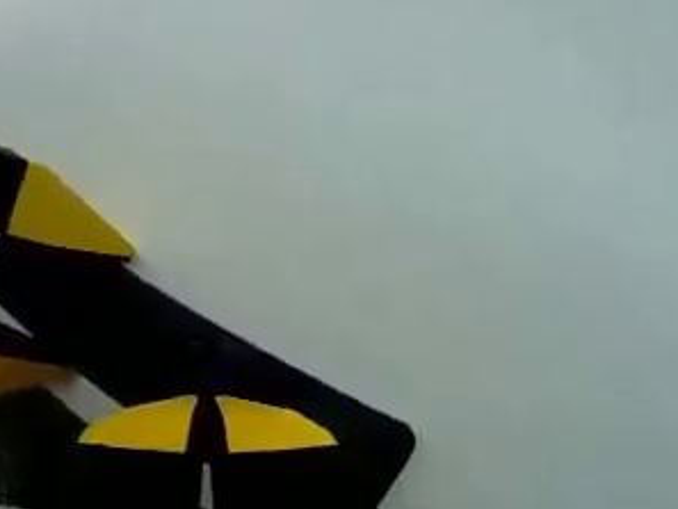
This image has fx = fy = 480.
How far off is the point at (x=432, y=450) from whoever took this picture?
Roughly 13.5 cm
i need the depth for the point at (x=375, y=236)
Roughly 14.3 cm
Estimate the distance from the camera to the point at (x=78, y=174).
Roughly 15.4 cm
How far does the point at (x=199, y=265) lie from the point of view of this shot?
Roughly 14.7 cm
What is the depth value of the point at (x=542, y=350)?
Roughly 13.6 cm
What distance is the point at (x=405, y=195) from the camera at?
Roughly 14.4 cm
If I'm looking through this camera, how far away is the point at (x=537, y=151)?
Roughly 14.1 cm
